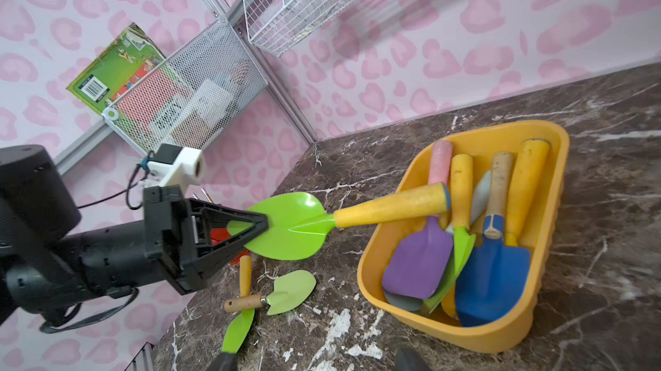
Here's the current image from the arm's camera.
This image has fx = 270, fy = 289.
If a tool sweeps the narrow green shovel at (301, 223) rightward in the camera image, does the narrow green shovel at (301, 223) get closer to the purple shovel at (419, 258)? yes
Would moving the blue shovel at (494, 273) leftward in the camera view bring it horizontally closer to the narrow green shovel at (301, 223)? yes
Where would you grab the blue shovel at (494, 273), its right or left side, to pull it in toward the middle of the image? left
